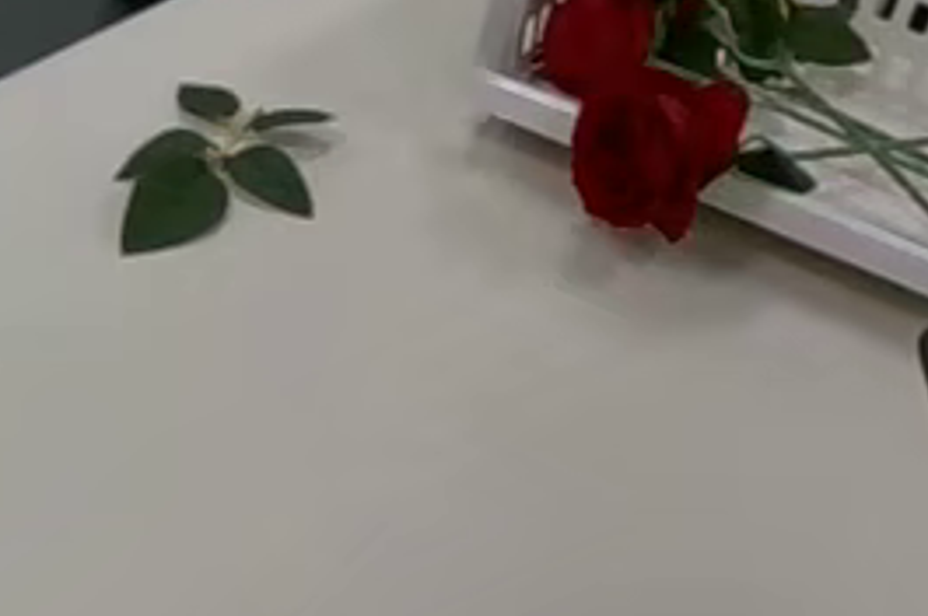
1. If the gripper is at the image centre, which way, right or left, must it move in the image to get away from the red rose at (656, 145)?
(1) right
(2) left
2
2. Facing the same way as the lens, would the red rose at (656, 145) be off to your right or left?
(1) left
(2) right
2
